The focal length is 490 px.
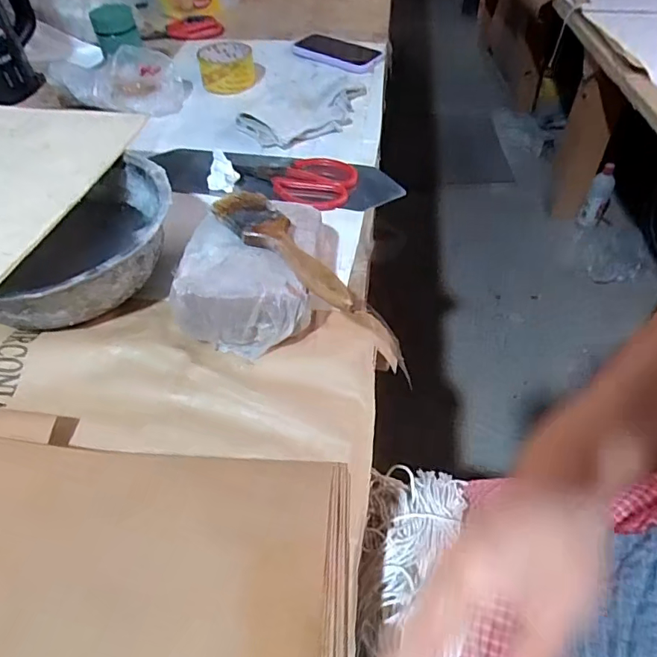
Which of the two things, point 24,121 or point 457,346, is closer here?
point 24,121

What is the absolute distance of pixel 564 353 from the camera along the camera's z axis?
1.252 metres

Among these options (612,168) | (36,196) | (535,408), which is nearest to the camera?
(36,196)

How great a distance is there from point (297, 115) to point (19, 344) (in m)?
0.454

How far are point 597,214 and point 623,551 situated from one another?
145.3cm

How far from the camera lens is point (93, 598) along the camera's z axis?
10.99 inches

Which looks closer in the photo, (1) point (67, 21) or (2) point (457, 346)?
(1) point (67, 21)

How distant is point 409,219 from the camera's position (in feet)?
5.524

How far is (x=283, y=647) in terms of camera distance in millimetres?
273

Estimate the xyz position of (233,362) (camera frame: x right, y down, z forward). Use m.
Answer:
(-0.081, 0.029, 0.419)

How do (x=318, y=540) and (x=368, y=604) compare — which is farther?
(x=368, y=604)

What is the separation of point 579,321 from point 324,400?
1.138 metres

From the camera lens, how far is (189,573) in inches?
11.45

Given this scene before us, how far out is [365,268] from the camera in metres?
0.506

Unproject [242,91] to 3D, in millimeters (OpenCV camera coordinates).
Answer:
(-137, -380, 789)

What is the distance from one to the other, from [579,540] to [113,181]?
52.6cm

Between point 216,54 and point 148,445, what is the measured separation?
703 mm

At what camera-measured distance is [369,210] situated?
0.557 m

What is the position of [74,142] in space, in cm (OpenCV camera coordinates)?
(-27.2, -19.9, 52.5)

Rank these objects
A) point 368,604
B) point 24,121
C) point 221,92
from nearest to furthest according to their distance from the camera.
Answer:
point 368,604 < point 24,121 < point 221,92

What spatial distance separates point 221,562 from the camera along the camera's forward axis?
0.295 metres

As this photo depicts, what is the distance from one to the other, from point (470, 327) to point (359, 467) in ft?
3.427

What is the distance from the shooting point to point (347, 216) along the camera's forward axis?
55.8 centimetres
